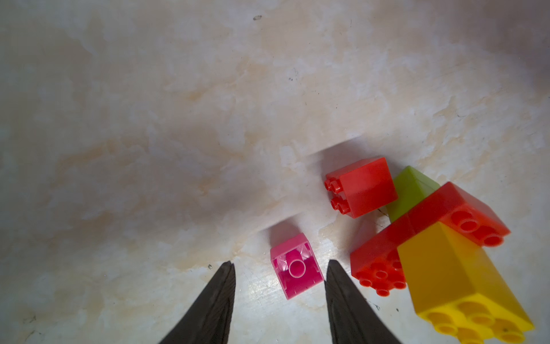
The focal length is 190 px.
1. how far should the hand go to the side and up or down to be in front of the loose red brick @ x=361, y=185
Move 0.063 metres to the right and 0.010 metres up.
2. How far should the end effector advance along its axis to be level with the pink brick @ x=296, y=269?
Roughly 0.037 metres ahead of the tips.
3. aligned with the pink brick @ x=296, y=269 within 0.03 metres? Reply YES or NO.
NO
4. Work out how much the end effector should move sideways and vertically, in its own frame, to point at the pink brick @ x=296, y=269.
To center the pink brick @ x=296, y=269 on the tool axis, the gripper moves 0.015 metres to the right and 0.048 metres down.
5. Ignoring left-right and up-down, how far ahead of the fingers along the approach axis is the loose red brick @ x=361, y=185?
0.060 metres more.
